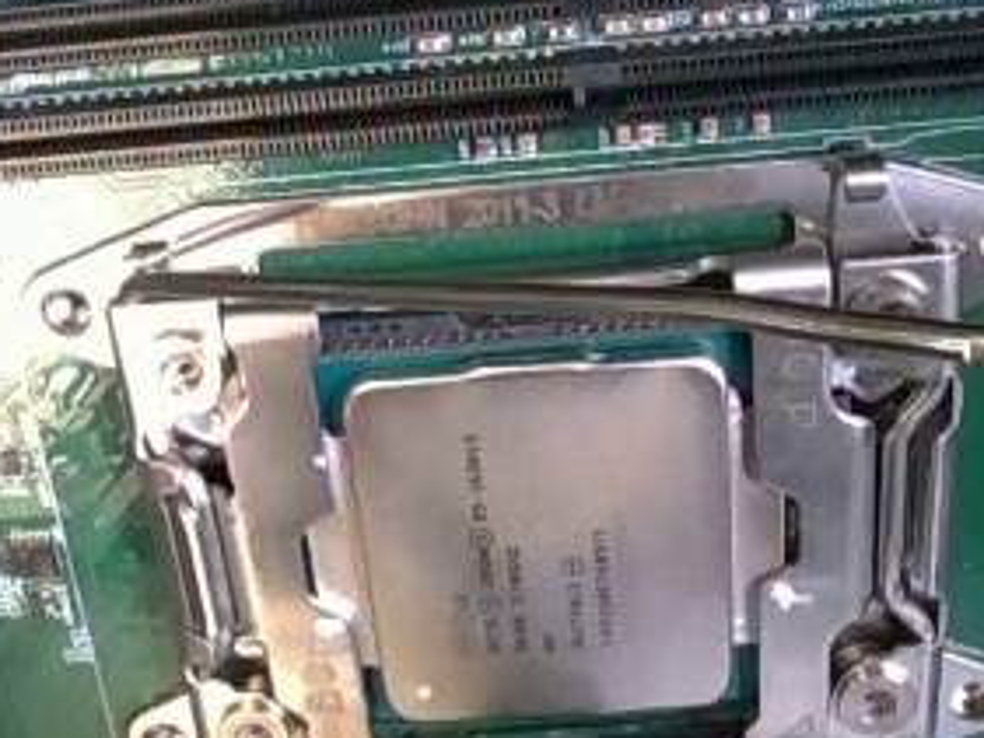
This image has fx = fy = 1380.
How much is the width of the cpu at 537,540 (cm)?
3.9 centimeters
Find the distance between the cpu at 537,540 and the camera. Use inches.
5.7 inches
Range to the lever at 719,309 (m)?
0.134 meters
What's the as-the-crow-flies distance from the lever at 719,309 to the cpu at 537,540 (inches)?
1.2 inches
